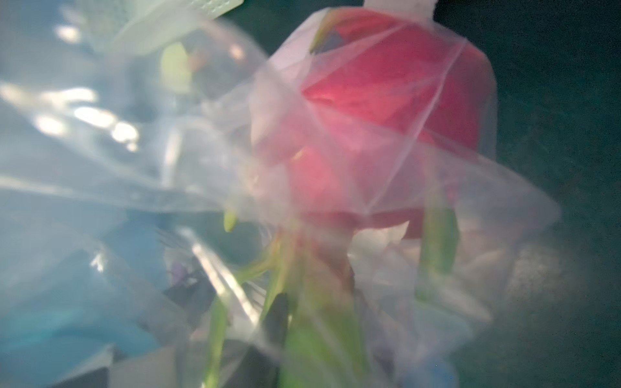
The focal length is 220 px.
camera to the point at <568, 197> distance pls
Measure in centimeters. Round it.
The depth is 15 centimeters.
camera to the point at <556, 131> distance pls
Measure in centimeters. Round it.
The depth is 15 centimeters.
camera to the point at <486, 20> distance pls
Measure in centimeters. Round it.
The depth is 15 centimeters.
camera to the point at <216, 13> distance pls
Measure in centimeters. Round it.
The depth is 30 centimeters.
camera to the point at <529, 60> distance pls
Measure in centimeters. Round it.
The depth is 15 centimeters.
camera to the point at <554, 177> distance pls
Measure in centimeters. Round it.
The depth is 15 centimeters.
